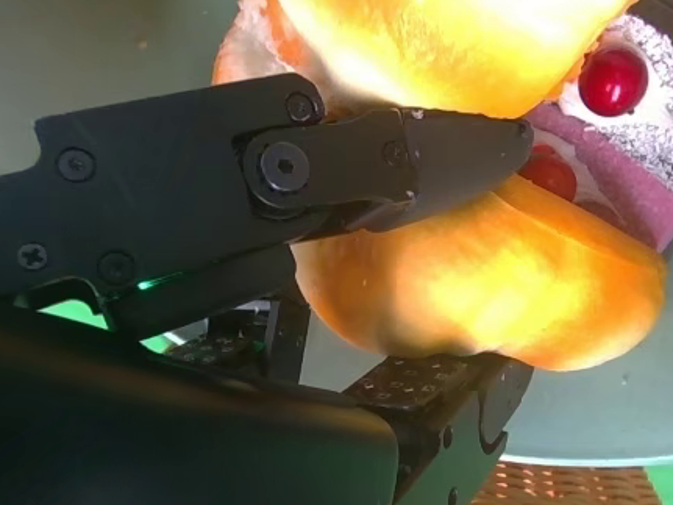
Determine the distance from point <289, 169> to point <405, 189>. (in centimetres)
2.4 centimetres.
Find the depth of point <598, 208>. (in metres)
0.147 metres.
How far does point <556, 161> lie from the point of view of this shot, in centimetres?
14.1 centimetres.
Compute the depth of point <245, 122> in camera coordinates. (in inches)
4.1 inches.
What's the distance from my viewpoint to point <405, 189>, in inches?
4.5 inches.
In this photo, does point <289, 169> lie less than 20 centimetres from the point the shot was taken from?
Yes.
